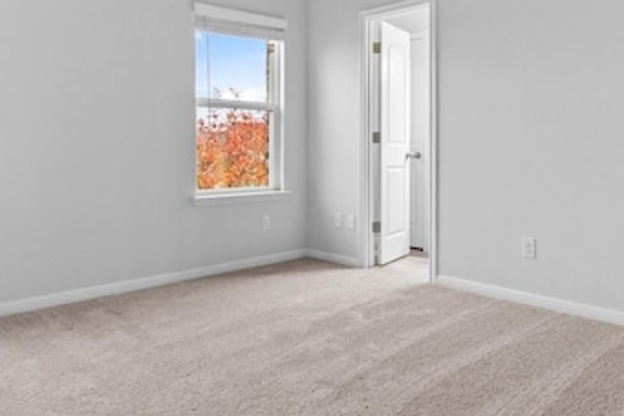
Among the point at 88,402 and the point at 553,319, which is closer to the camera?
the point at 88,402

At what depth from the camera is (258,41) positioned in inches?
178

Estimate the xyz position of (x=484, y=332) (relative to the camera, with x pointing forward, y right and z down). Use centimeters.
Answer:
(316, 91, 64)

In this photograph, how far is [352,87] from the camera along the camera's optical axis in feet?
14.8

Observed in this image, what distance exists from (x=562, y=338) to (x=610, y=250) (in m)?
0.61

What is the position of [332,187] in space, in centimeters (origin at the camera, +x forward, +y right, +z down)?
(478, 16, -18)

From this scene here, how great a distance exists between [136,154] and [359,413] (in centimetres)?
235

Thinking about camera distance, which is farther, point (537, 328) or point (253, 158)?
point (253, 158)

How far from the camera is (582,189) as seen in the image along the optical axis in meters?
3.35

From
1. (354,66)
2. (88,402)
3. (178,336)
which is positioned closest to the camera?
(88,402)

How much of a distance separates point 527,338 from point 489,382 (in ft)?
2.13

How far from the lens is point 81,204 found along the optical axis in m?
3.60

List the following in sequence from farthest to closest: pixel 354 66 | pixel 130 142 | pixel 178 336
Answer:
1. pixel 354 66
2. pixel 130 142
3. pixel 178 336

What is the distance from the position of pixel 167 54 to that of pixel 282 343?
2146 millimetres

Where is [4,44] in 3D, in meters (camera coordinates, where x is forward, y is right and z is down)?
(3.16, -1.77, -0.94)

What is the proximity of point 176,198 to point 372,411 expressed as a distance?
7.58ft

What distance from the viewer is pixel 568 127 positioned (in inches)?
132

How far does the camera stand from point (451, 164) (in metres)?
3.93

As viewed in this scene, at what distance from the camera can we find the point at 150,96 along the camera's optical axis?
3.83 metres

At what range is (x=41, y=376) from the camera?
8.44ft

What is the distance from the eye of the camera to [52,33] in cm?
333

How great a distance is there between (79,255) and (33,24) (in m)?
1.44

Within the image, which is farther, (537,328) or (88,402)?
(537,328)
